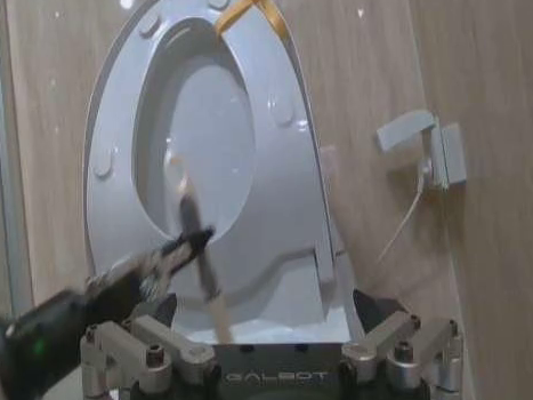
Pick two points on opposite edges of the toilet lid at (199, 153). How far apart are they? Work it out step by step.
Actual size ≈ 37.1 cm
Endpoints: (85, 166), (314, 140)
Apparent size = √((314 − 85)² + (166 − 140)²) = 230 px
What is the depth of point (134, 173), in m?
0.587
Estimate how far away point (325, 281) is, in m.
0.516
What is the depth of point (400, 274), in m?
0.788
